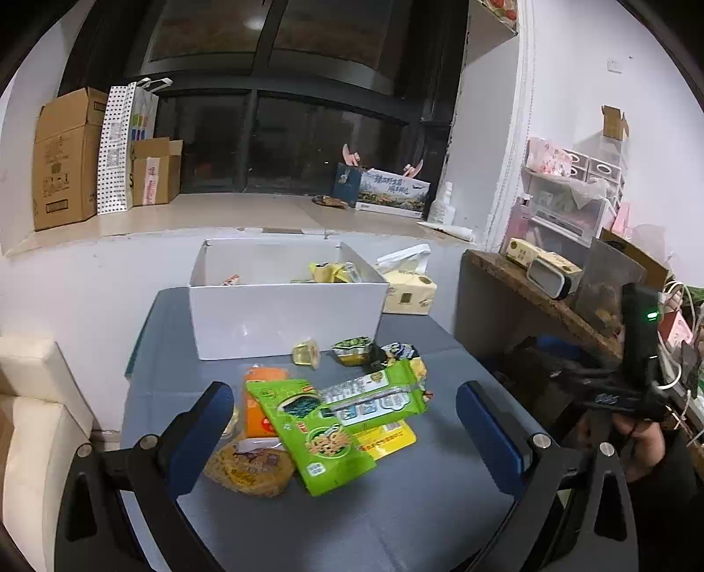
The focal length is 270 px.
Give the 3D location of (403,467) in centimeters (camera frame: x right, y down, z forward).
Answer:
(6.4, 18.6, 26.6)

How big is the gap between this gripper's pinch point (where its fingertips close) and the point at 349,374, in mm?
268

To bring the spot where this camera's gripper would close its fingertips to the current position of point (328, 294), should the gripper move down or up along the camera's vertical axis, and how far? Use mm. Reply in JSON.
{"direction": "up", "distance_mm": 49}

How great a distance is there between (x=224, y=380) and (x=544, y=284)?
29.63 inches

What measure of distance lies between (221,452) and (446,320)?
0.87m

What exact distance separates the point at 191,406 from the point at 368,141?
3.865 ft

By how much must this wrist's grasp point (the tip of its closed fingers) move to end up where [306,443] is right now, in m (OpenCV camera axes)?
(-0.038, 0.096, 0.099)

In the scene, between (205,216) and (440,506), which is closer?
(440,506)

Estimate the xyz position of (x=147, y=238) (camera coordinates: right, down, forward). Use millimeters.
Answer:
(-406, -135, 429)

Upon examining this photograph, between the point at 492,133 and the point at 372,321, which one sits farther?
the point at 492,133

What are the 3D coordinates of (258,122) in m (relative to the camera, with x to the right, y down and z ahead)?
(-0.344, -0.707, 0.833)

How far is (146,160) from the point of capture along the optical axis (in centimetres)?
55.2

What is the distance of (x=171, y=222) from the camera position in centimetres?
49.4

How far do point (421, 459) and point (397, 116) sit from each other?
1247 mm

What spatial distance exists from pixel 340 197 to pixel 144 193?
71.9 centimetres

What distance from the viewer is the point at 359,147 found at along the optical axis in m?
1.04

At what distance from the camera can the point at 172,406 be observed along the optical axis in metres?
0.27

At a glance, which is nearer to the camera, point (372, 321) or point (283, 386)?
point (283, 386)

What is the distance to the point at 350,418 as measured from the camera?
27.8cm

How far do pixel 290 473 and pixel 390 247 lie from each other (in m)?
0.58

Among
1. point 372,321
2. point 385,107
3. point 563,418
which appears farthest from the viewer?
point 385,107

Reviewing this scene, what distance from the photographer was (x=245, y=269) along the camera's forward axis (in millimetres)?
512

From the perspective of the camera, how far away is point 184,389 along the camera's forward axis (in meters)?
0.29

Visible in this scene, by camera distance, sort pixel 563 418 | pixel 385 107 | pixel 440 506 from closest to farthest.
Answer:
1. pixel 440 506
2. pixel 563 418
3. pixel 385 107

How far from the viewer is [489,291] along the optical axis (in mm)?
963

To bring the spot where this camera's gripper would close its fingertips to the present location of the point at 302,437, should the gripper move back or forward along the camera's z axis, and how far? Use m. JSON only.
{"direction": "forward", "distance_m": 0.106}

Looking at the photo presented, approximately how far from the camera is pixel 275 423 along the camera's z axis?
24.0cm
